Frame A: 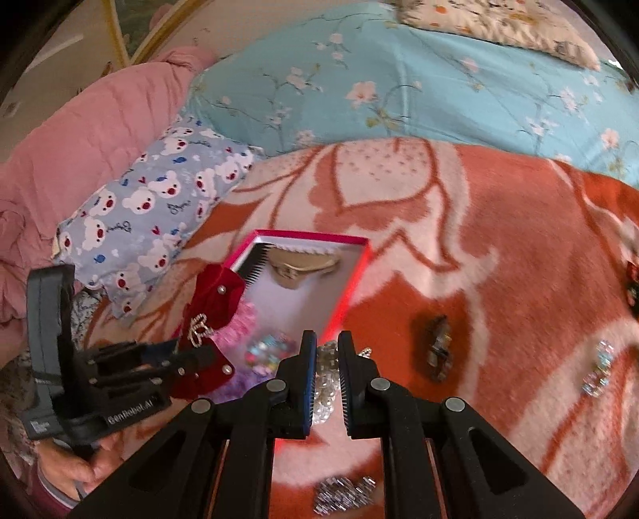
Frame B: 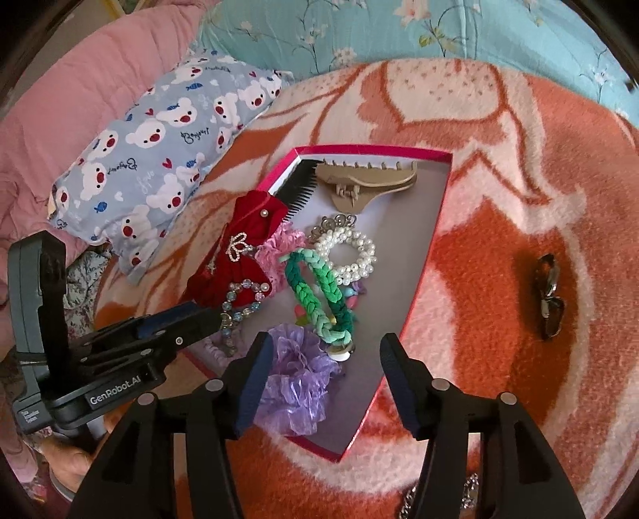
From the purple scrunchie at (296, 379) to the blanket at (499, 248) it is 7.7 in.
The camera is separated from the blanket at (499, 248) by 6.9 in.
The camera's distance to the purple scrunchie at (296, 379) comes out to 5.4 in.
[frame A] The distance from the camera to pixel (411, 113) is 14.9 in.
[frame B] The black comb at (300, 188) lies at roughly 11.2 in from the camera.
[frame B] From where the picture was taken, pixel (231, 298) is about 7.7 in away.
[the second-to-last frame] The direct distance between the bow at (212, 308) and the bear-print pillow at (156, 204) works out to 15.0 in.
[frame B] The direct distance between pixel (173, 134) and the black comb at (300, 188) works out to 10.7 in.
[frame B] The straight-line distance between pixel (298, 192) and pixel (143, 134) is 12.4 in.
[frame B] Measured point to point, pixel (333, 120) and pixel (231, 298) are 12.4 in apart.
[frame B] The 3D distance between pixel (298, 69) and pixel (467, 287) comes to 21.7 in.
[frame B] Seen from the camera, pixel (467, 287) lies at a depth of 6.7 in.
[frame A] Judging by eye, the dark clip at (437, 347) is 8.8 in from the camera.
